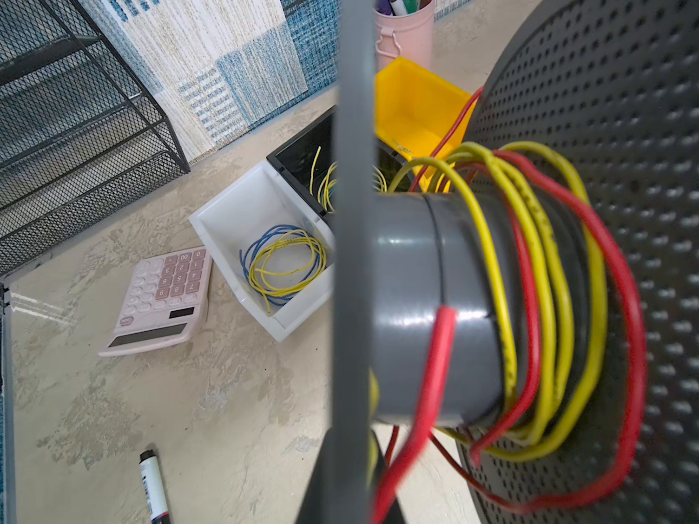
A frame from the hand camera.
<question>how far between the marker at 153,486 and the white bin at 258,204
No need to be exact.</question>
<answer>Around 0.33 m.</answer>
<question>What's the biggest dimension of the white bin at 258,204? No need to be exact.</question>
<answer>Roughly 0.19 m.</answer>
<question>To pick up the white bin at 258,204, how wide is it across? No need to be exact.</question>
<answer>Something like 0.12 m.</answer>
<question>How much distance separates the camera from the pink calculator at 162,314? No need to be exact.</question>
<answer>0.40 m or so.</answer>
